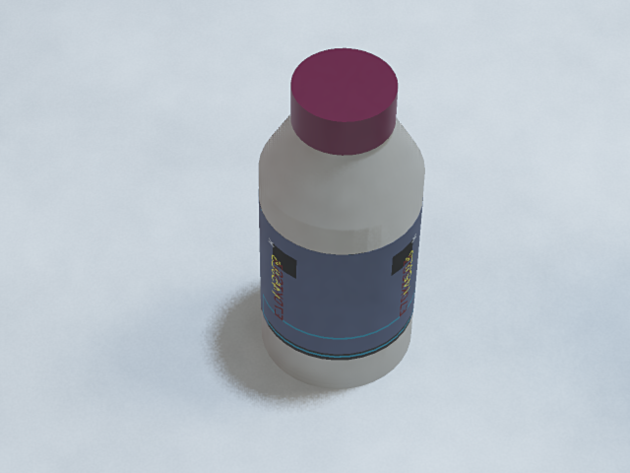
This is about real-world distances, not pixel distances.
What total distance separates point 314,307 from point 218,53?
164mm

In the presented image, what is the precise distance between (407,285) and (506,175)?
0.327ft

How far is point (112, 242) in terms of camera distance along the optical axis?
578mm

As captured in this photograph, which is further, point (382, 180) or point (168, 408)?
point (168, 408)

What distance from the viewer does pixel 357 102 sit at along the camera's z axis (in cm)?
46.8

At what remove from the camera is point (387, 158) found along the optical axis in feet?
1.574

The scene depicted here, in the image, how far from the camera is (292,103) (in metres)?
0.473

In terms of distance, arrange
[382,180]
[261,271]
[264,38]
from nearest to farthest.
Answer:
[382,180] → [261,271] → [264,38]

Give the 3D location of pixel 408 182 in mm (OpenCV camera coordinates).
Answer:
(27, -15, 487)

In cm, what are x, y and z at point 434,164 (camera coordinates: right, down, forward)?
(4.3, -2.6, 60.5)

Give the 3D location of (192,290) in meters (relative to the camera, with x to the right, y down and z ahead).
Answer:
(-0.041, 0.018, 0.565)

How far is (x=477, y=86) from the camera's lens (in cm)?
63.2

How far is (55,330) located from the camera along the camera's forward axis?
553 millimetres

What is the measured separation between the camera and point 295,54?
0.642 metres

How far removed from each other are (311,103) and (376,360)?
101 millimetres

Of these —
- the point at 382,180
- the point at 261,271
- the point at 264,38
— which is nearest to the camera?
the point at 382,180

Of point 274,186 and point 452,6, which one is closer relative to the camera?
point 274,186

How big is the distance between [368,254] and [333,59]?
0.057 meters

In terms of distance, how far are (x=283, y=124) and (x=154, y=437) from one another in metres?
0.108

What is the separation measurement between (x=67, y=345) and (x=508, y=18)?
0.224 metres

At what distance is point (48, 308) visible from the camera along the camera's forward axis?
1.833 feet

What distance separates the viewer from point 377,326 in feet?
1.703
